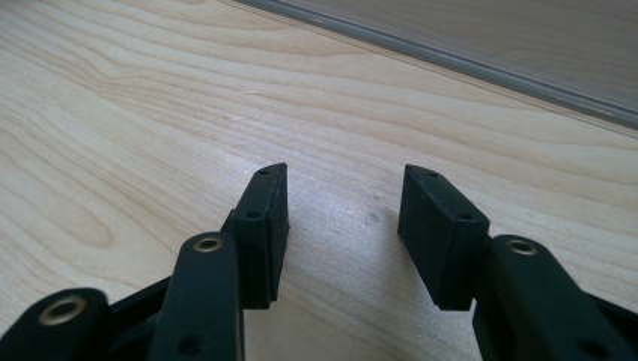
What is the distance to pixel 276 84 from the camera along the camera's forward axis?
0.480 feet

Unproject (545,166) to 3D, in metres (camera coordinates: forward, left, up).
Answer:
(0.127, -0.089, 0.005)

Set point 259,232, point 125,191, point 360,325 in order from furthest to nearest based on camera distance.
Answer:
point 125,191 > point 360,325 > point 259,232

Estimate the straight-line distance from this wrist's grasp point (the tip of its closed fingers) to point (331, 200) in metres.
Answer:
0.008

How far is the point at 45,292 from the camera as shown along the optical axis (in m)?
0.10

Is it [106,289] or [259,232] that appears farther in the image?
[106,289]

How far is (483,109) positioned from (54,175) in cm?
17.4

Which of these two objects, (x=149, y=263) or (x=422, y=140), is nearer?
(x=149, y=263)

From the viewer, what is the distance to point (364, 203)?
0.12 metres

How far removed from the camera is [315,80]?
14.8cm

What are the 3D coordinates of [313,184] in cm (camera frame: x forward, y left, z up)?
(12.2, 0.2, -0.2)

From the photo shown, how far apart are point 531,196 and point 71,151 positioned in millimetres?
178

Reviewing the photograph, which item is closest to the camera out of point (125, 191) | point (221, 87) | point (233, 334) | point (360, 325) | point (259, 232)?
point (233, 334)

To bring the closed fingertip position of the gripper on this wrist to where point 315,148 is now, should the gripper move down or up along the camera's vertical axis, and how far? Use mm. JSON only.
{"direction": "up", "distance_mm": 19}

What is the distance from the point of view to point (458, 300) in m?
0.07

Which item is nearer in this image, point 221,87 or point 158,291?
point 158,291

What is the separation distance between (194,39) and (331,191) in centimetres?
10.7

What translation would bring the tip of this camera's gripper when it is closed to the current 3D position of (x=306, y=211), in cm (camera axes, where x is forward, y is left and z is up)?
(0.4, 1.3, -0.5)

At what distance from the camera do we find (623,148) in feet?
0.43

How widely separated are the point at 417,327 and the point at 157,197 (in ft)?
0.32

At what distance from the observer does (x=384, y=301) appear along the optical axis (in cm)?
10.2

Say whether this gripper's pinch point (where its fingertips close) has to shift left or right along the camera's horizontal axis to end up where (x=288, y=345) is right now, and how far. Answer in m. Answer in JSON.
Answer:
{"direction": "left", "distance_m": 0.018}

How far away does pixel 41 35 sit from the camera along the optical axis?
0.530 feet

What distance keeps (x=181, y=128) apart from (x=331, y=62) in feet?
0.24

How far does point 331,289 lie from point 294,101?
80mm

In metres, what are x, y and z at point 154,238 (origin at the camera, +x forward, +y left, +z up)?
(0.111, 0.056, -0.020)

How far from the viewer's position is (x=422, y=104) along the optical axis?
0.464 ft
